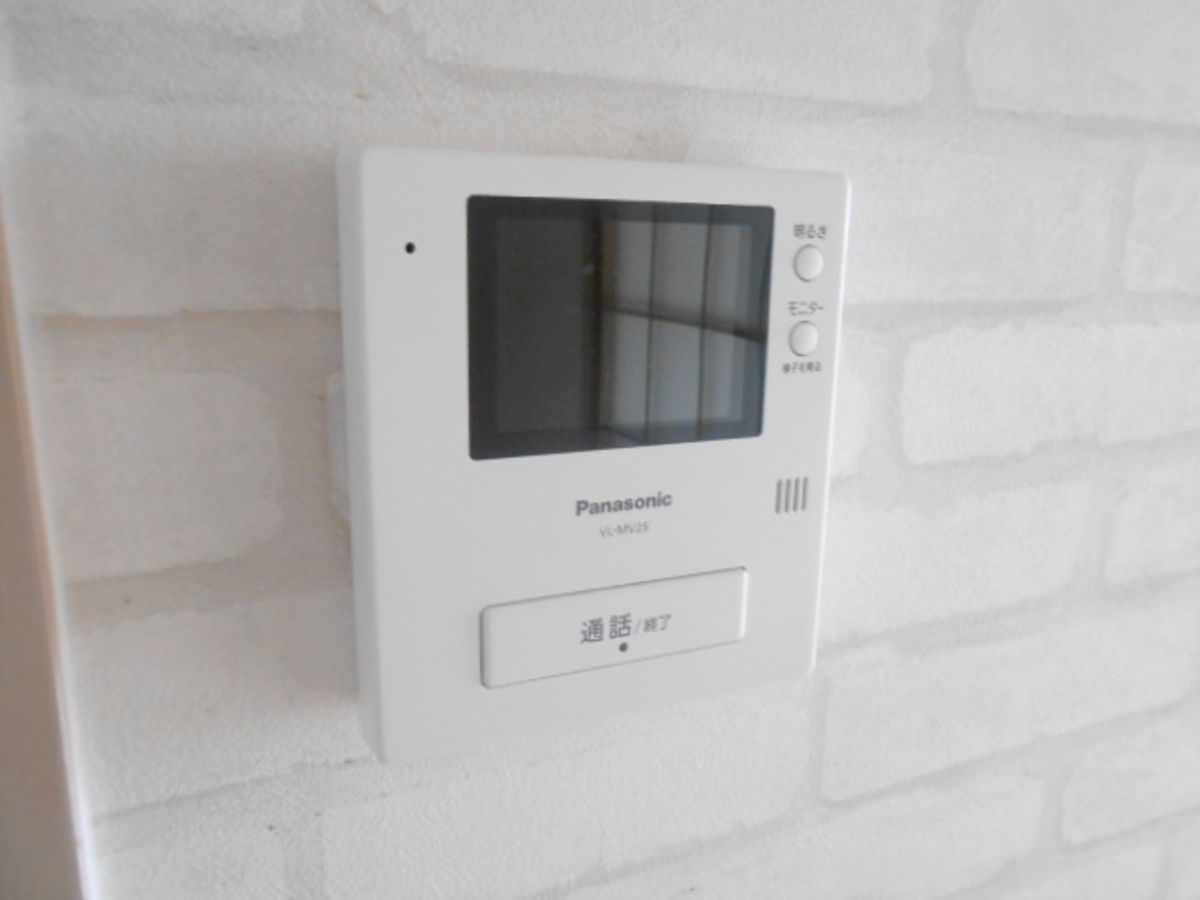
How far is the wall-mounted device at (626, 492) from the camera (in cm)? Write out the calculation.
Opposite edges: (476, 152), (476, 746)
Real size ≈ 16.5 cm
Apparent size = 746 − 152 = 594 px
Focal length ≈ 900 px
Depth = focal length × real size / apparent size = 900 × 16.5 / 594 = 25.0 cm
